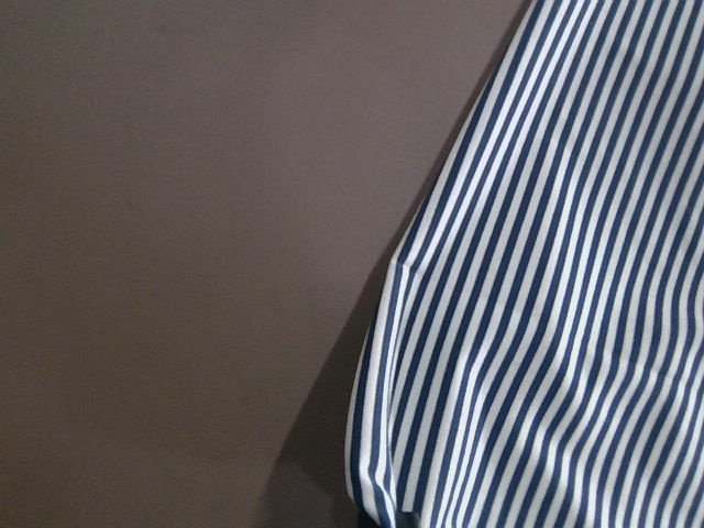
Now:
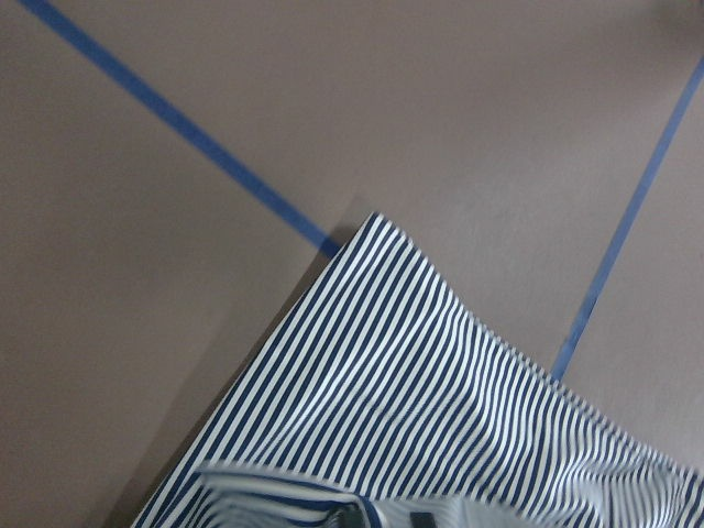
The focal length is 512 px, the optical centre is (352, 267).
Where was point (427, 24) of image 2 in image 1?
out of view
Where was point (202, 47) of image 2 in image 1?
out of view
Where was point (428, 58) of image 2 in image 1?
out of view
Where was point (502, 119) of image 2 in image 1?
out of view
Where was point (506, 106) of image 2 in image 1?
out of view
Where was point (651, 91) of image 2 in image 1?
out of view
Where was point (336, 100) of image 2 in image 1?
out of view
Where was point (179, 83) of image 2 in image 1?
out of view
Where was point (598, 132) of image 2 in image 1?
out of view
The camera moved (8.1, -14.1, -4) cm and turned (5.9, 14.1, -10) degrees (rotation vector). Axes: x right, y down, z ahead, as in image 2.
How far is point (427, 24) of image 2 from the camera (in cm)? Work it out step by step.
In image 1: out of view, so can't triangulate
Depth ≈ 34.0 cm
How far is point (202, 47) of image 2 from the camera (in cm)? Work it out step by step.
In image 1: out of view, so can't triangulate
Depth ≈ 28.5 cm
